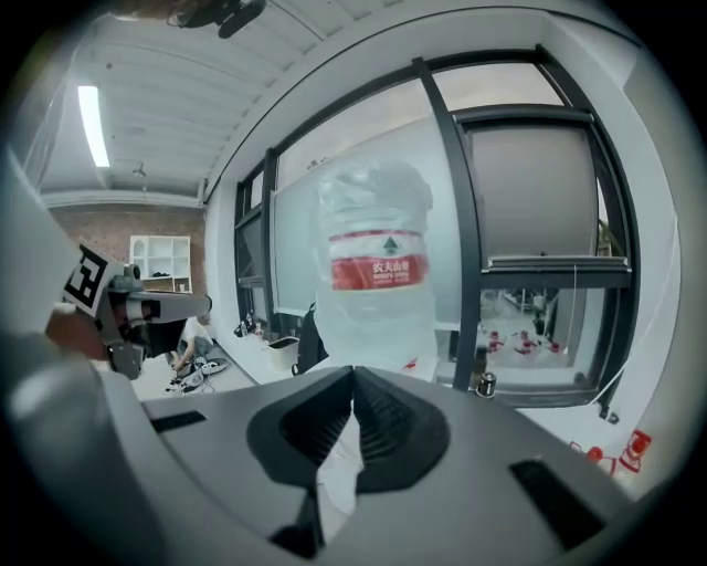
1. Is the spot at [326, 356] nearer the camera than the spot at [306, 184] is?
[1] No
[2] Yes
[2] Yes
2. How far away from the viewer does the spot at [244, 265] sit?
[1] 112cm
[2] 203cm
[2] 203cm
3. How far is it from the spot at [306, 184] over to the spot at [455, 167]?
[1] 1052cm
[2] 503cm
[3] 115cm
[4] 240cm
[3] 115cm
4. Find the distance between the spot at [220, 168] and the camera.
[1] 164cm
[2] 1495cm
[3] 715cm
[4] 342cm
[1] 164cm
